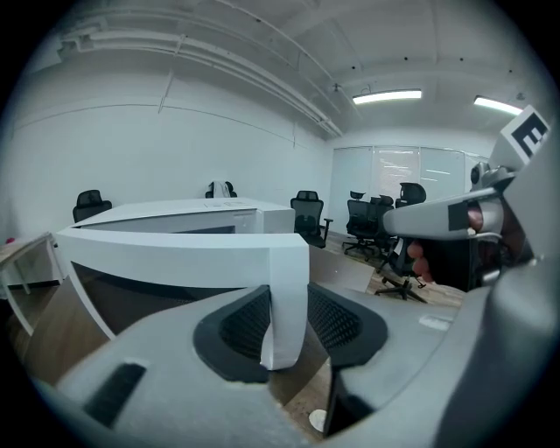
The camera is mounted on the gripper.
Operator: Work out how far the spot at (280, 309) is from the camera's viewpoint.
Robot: About 8.6 centimeters.
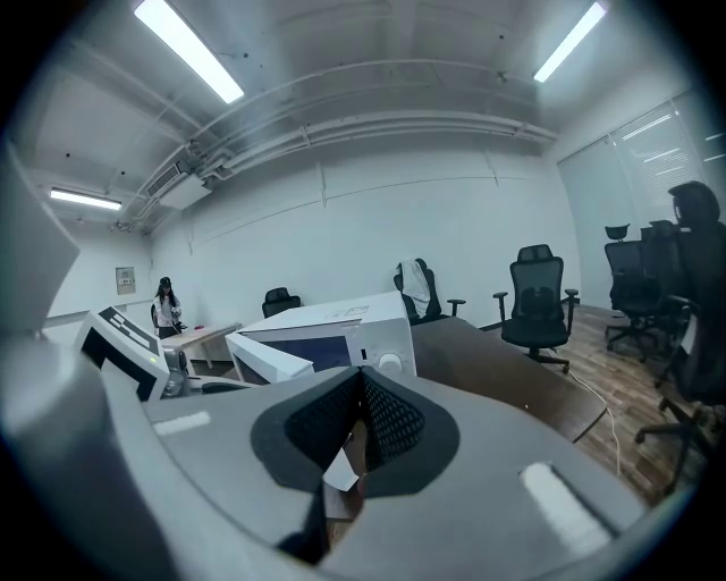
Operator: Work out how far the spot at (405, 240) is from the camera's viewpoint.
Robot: About 199.4 centimeters.
